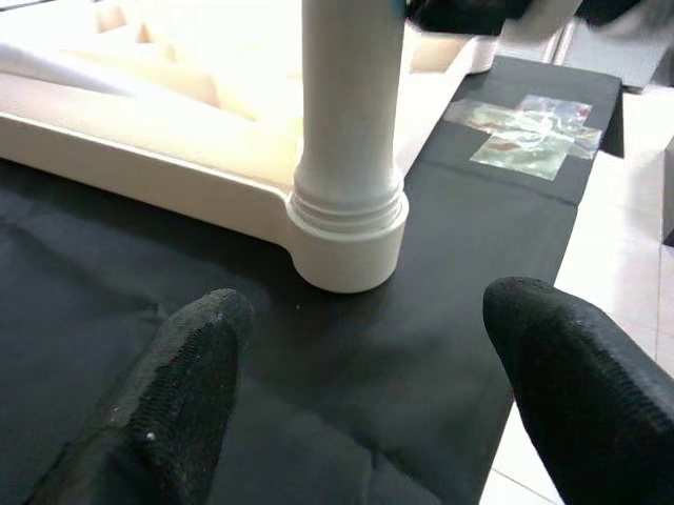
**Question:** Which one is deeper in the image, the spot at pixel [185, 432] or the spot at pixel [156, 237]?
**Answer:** the spot at pixel [156, 237]

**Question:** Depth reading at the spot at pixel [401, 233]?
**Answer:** approx. 18 centimeters

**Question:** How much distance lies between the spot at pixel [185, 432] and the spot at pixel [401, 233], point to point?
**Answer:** approx. 14 centimeters

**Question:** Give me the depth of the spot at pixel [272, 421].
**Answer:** approx. 15 centimeters

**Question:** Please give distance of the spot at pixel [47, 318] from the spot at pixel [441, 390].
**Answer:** approx. 16 centimeters

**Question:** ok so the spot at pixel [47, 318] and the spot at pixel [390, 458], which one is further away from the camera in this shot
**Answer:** the spot at pixel [47, 318]

